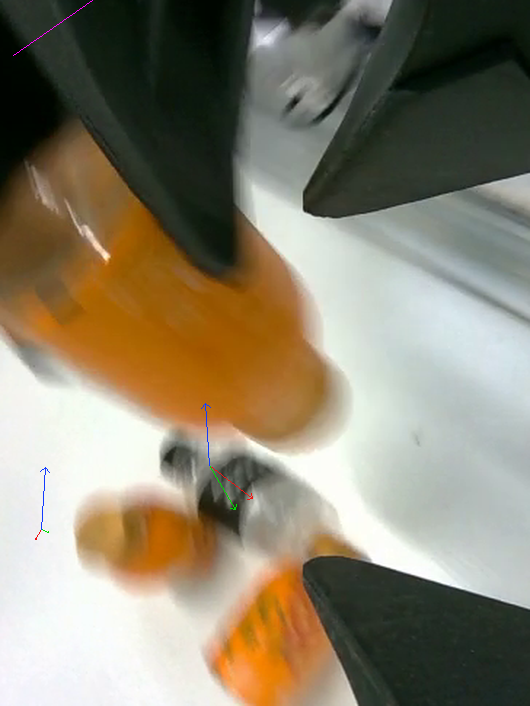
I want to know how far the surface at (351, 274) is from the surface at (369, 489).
Around 18.4 cm.
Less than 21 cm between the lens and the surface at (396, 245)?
No.
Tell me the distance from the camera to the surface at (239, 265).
Around 12.1 cm.
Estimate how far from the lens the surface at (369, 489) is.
Around 41.9 cm.
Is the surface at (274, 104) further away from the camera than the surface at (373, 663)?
Yes.
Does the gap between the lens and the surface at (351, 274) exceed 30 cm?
Yes.
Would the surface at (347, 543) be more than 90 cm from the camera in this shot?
No.
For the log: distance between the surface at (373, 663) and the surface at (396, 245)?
Around 42.7 cm.
